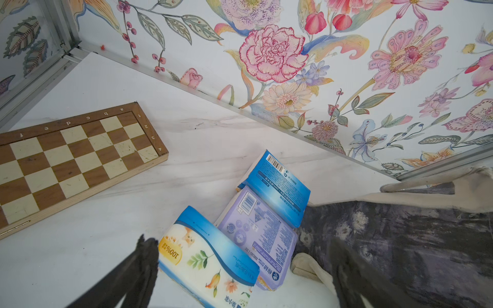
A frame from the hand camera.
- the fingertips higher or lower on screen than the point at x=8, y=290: Higher.
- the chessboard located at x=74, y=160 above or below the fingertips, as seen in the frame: Above.
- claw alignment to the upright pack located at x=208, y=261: 4.5cm left / 12.6cm down.
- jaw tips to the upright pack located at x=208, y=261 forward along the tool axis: 7.2cm.
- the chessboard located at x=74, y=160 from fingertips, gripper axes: 24.9cm left / 3.9cm down / 15.9cm forward.
